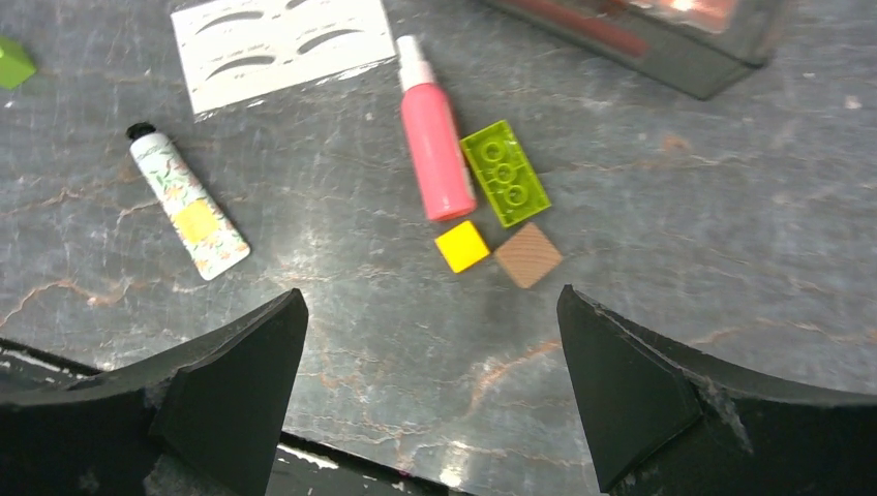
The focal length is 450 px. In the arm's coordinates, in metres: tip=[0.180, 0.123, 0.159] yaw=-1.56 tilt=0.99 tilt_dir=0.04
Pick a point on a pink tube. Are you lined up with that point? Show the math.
Pink tube: pixel (427, 116)
Going straight down, the gripper lands at: (446, 296)
Error right in the picture: about -0.010 m
Error up in the picture: about 0.113 m
Picture right, in the arm's axes = (cos(yaw), sin(yaw)) = (cos(-1.56), sin(-1.56)) = (0.011, -1.000)
Picture up, in the arm's axes = (-sin(yaw), cos(yaw)) = (1.000, 0.011)
Move = error right * picture right + error up * picture up = -0.010 * (0.011, -1.000) + 0.113 * (1.000, 0.011) = (0.113, 0.011) m
Goal = tip + move = (0.180, 0.123) + (0.113, 0.011) = (0.293, 0.134) m
Length of the move = sqrt(0.113^2 + 0.011^2) = 0.114 m
Lined up (within 0.02 m)? 0.114 >= 0.02, so no
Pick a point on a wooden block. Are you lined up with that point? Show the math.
Wooden block: pixel (527, 255)
Going straight down, the gripper lands at: (446, 296)
Error right in the picture: about 0.051 m
Error up in the picture: about 0.024 m
Picture right, in the arm's axes = (cos(yaw), sin(yaw)) = (cos(-1.56), sin(-1.56)) = (0.011, -1.000)
Picture up, in the arm's axes = (-sin(yaw), cos(yaw)) = (1.000, 0.011)
Move = error right * picture right + error up * picture up = 0.051 * (0.011, -1.000) + 0.024 * (1.000, 0.011) = (0.025, -0.051) m
Goal = tip + move = (0.180, 0.123) + (0.025, -0.051) = (0.205, 0.072) m
Length of the move = sqrt(0.025^2 + (-0.051)^2) = 0.057 m
Lined up (within 0.02 m)? 0.057 >= 0.02, so no
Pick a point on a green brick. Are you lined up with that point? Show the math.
Green brick: pixel (504, 171)
Going straight down, the gripper lands at: (446, 296)
Error right in the picture: about 0.040 m
Error up in the picture: about 0.083 m
Picture right, in the arm's axes = (cos(yaw), sin(yaw)) = (cos(-1.56), sin(-1.56)) = (0.011, -1.000)
Picture up, in the arm's axes = (-sin(yaw), cos(yaw)) = (1.000, 0.011)
Move = error right * picture right + error up * picture up = 0.040 * (0.011, -1.000) + 0.083 * (1.000, 0.011) = (0.083, -0.039) m
Goal = tip + move = (0.180, 0.123) + (0.083, -0.039) = (0.263, 0.084) m
Length of the move = sqrt(0.083^2 + (-0.039)^2) = 0.092 m
Lined up (within 0.02 m)? 0.092 >= 0.02, so no
